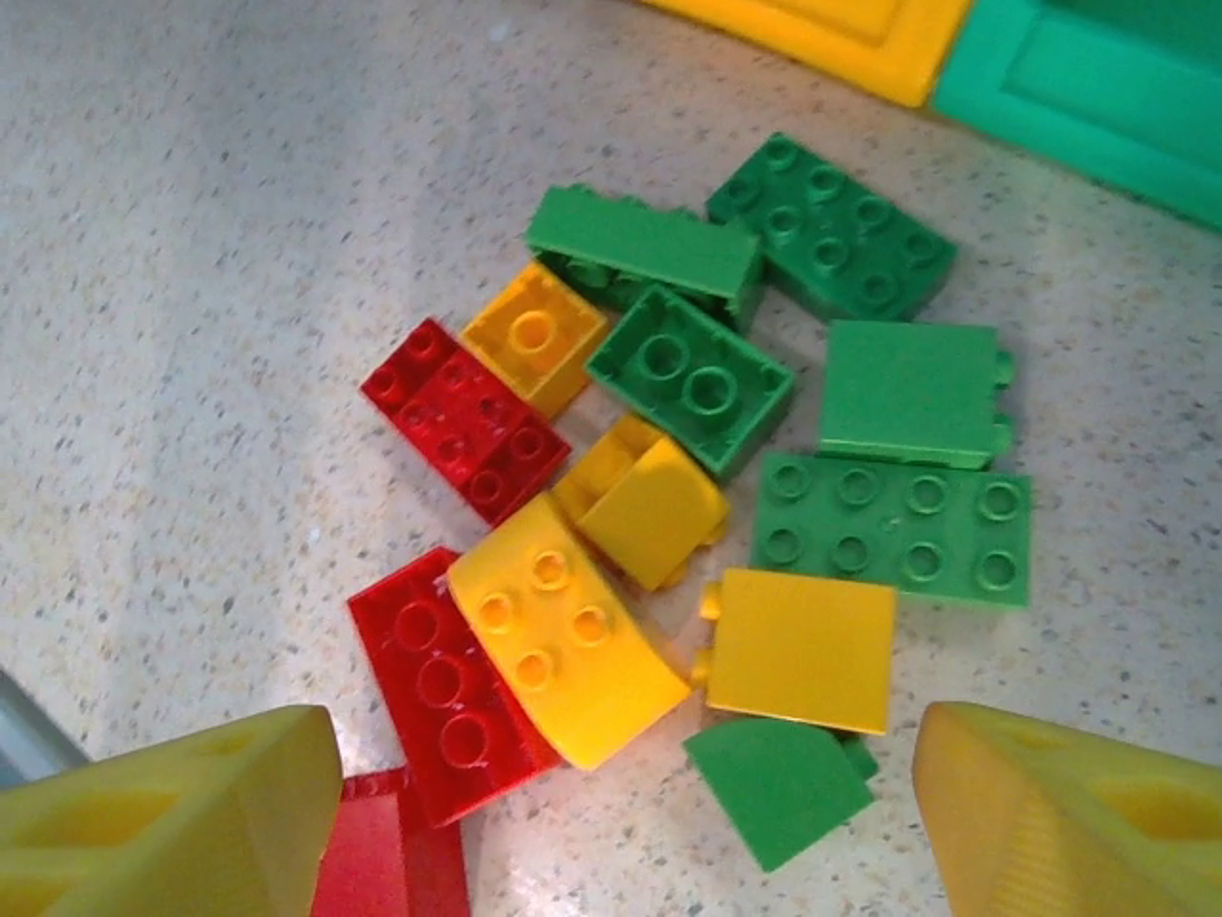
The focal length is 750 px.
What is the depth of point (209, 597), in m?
0.239
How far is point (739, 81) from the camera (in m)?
0.245
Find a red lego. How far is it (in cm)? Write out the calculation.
Position in the image: (489, 444)
Endpoints: (427, 459), (503, 383)
Size in the image = √((503 - 427)² + (459 - 383)²) = 107 px
Real size ≈ 3.0 cm
Depth = focal length · real size / size in the image = 750 · 3.0 / 107 = 21.0 cm
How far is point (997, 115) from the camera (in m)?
0.186
